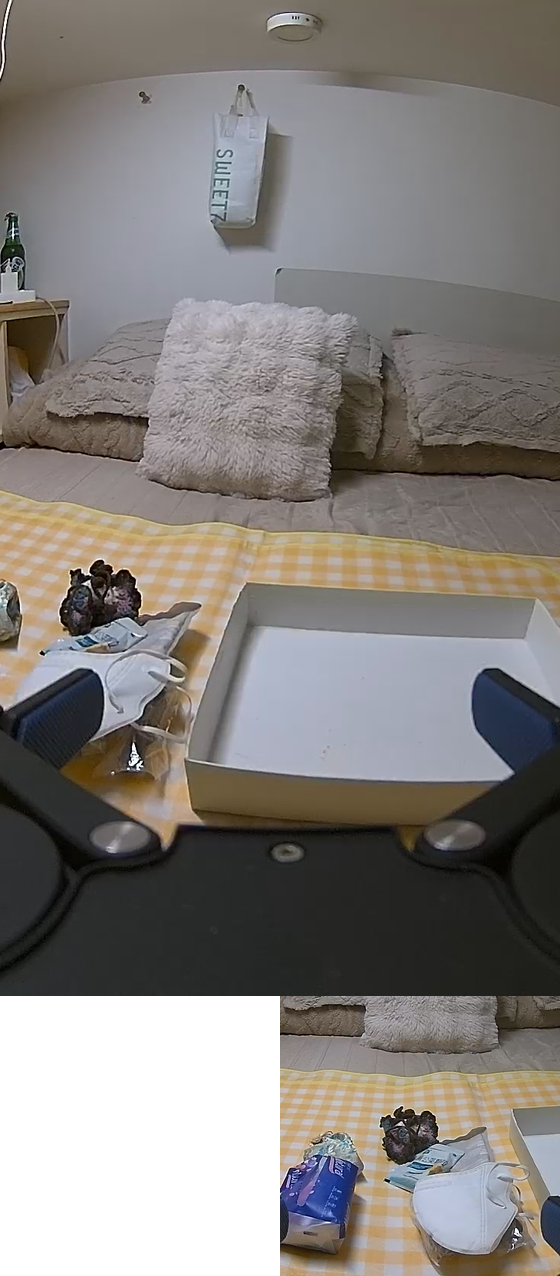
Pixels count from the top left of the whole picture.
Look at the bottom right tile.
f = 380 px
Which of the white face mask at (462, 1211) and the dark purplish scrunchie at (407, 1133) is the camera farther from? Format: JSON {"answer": "dark purplish scrunchie"}
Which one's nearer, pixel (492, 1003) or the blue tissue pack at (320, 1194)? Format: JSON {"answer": "blue tissue pack at (320, 1194)"}
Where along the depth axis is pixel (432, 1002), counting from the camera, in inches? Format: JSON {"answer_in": 36.0}
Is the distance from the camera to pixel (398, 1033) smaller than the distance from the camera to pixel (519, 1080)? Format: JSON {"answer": false}
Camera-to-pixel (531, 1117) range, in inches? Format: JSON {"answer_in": 23.4}
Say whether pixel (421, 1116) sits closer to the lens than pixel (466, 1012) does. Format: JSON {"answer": true}
